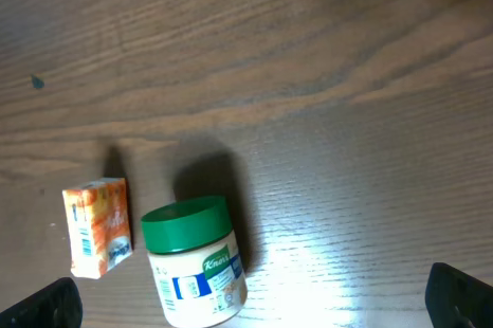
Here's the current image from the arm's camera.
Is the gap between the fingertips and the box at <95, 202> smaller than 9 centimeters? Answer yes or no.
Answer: no
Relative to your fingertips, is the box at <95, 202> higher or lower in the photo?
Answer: higher
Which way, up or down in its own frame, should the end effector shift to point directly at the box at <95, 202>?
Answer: down
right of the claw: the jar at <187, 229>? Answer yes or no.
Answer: no
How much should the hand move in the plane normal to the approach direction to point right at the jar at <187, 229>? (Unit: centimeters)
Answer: 4 centimeters to the left, then 6 centimeters down
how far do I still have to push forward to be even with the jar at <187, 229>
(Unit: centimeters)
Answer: 12 centimeters
